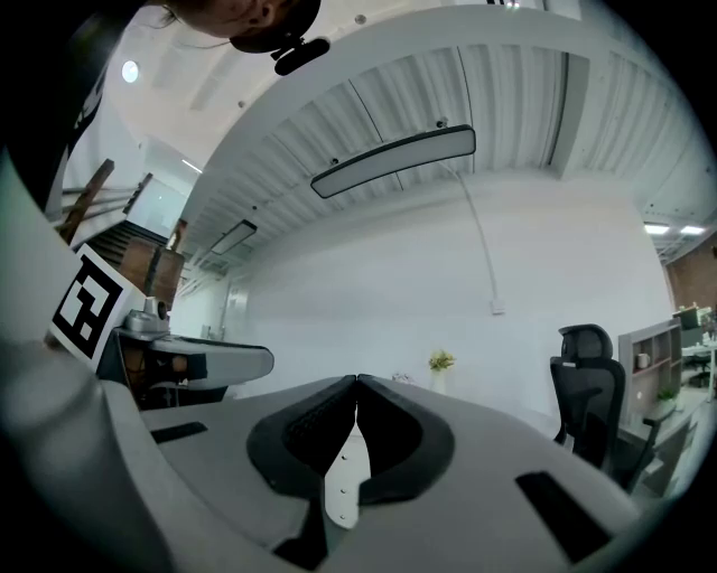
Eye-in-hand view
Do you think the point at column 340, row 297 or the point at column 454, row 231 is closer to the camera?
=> It looks like the point at column 454, row 231 is nearer.
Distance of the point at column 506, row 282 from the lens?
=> Around 87.0 centimetres.
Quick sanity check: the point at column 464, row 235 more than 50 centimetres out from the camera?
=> yes
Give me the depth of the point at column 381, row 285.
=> 129.9 centimetres or so.
